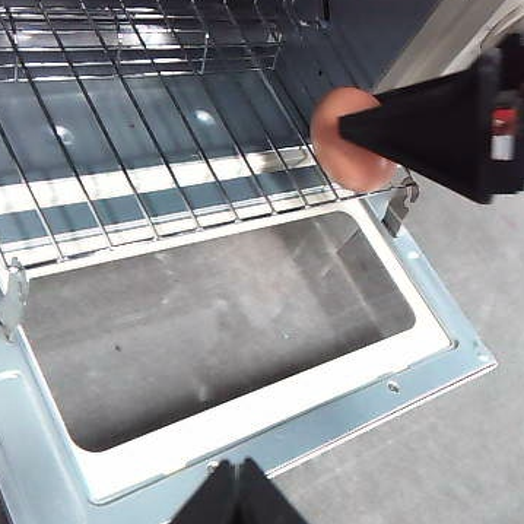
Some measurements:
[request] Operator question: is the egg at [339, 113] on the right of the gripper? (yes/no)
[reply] Yes.
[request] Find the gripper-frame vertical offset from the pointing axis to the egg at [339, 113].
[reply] Go 5.0 cm up.
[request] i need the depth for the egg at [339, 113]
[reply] 35.0 cm or so.
